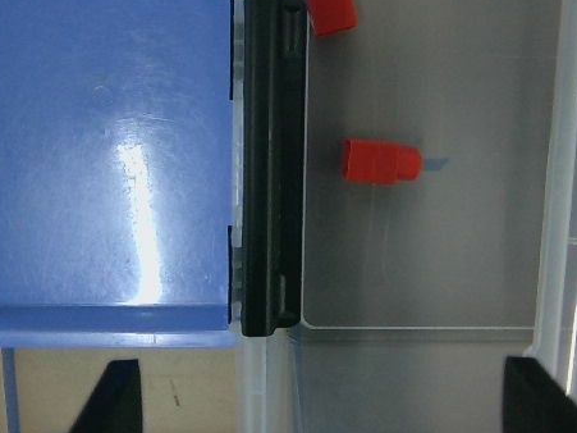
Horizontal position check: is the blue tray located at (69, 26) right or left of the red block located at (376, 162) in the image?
Left

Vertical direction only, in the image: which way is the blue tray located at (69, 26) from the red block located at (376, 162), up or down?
Up

